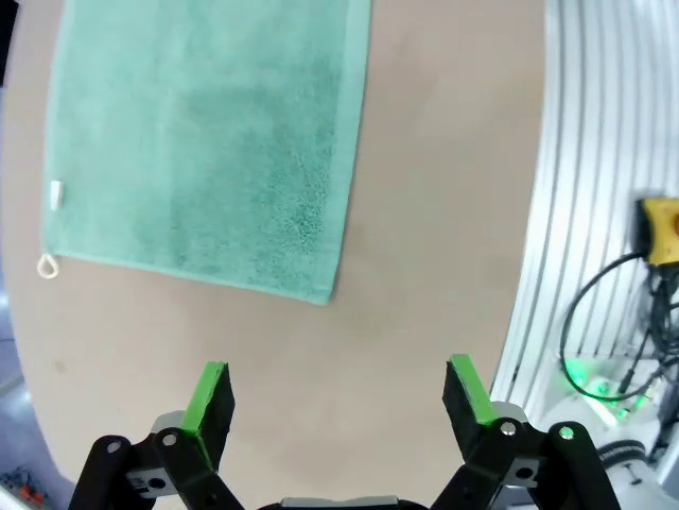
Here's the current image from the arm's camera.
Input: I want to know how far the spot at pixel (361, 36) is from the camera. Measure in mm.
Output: Roughly 267 millimetres.
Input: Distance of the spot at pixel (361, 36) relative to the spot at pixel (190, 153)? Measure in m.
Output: 0.172 metres
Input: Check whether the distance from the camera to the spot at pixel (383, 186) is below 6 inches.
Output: No.
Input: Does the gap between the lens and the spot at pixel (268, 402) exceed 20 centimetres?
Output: Yes.
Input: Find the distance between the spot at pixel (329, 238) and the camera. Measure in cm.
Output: Roughly 30.8 centimetres.
